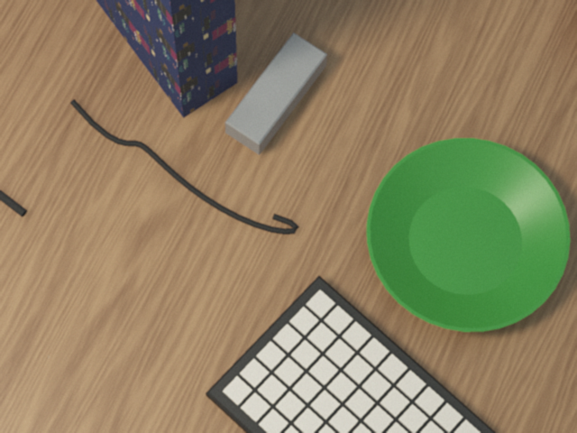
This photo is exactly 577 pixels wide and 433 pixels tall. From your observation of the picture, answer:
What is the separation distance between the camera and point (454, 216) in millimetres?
1372

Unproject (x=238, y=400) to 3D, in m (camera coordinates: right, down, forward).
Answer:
(-0.039, 0.141, 1.308)

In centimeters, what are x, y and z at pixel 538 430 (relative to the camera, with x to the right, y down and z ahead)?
(19.5, 16.7, 132.1)

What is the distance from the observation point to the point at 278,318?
1.333 m

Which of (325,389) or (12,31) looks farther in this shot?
(12,31)

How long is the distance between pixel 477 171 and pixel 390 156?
0.236ft

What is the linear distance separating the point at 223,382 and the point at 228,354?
29mm

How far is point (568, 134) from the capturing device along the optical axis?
1.400m

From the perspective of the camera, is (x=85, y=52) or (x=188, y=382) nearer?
(x=188, y=382)

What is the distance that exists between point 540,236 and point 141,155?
12.97 inches

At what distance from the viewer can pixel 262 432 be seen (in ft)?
4.276

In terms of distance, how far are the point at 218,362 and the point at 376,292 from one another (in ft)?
0.451

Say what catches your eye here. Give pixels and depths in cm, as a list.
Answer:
- block [276, 93]: 138.0 cm

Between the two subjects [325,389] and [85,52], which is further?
[85,52]

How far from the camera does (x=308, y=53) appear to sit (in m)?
1.391

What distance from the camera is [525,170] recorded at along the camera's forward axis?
4.491 ft

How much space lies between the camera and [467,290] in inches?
53.23

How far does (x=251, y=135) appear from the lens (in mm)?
1367
